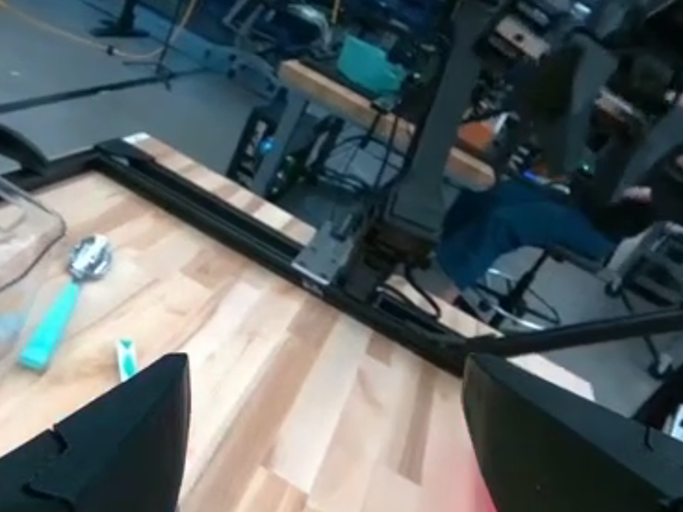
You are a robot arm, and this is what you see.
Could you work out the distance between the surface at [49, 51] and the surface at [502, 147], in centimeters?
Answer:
Roughly 278.5 cm.
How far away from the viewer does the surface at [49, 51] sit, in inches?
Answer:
Roughly 137.6 in.
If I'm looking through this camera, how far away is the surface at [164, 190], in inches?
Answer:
Roughly 29.4 in.
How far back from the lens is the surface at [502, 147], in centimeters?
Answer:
Roughly 226.1 cm.
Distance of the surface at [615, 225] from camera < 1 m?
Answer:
No.
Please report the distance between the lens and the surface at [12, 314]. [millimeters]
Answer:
Roughly 457 mm.
